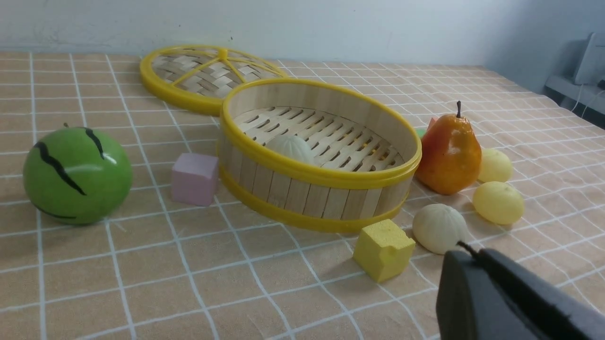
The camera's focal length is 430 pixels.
The spot at (116, 172) and the spot at (466, 260) differ in depth, and the closer of them is the spot at (466, 260).
The spot at (284, 291) and the spot at (545, 198) differ in depth, and the closer of them is the spot at (284, 291).
The spot at (93, 104) and the spot at (217, 281) differ in depth, and the closer of them is the spot at (217, 281).
The 3D distance between the spot at (284, 291) and the spot at (217, 281) comes to 51 mm.
The spot at (206, 255) appears at a camera distance of 344 mm.
The distance from the spot at (93, 104) to the spot at (206, 255) is 286 mm.
